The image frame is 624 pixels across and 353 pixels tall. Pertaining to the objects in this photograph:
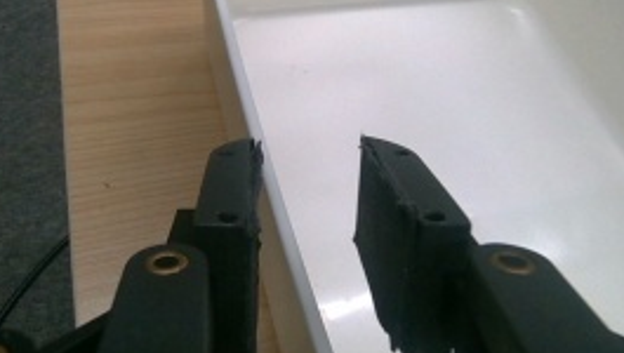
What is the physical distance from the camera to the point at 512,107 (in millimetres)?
257

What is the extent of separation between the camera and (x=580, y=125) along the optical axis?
0.847ft

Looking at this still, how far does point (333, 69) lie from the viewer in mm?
248

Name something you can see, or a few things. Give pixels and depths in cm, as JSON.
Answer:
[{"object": "white bin", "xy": [509, 57], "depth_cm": 27.2}]

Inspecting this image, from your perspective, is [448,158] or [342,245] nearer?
[342,245]

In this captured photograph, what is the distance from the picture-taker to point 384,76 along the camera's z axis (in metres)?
0.25

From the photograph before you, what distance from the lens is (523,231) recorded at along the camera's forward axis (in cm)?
22.5

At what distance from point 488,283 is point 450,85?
203 millimetres

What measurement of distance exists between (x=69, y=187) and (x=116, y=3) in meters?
0.11

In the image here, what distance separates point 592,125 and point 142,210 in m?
0.21

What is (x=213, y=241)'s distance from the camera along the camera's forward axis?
73 millimetres

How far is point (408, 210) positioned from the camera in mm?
78

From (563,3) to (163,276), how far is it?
26.9cm

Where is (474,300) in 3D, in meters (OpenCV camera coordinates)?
(0.021, 0.016, 0.072)

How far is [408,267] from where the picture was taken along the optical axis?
7.8cm

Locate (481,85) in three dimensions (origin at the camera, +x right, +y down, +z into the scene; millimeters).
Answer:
(83, -45, 260)

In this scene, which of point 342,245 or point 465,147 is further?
point 465,147
